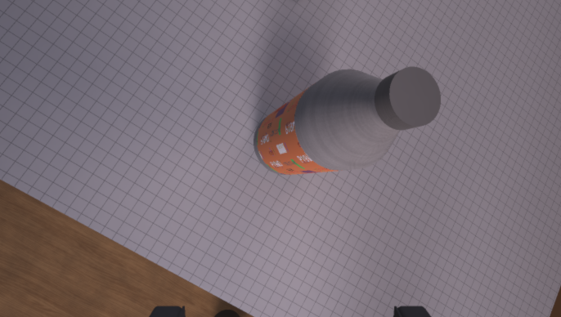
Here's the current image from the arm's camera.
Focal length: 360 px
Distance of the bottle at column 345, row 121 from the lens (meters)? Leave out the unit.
0.206
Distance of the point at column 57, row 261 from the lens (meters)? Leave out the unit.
0.917
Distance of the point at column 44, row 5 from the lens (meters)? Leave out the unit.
0.316
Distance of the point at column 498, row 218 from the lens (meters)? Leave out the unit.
0.454
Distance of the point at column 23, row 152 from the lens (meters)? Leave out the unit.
0.303
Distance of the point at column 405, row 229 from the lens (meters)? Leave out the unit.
0.412
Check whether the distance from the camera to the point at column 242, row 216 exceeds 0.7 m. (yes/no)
no
